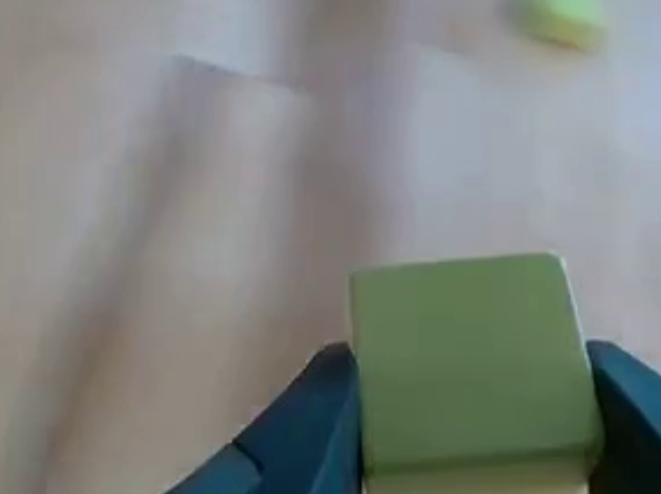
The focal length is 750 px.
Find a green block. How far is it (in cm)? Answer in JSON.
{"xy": [476, 372], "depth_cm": 9.6}
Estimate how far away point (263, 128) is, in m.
0.263
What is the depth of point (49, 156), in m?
0.231
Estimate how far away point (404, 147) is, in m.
0.280
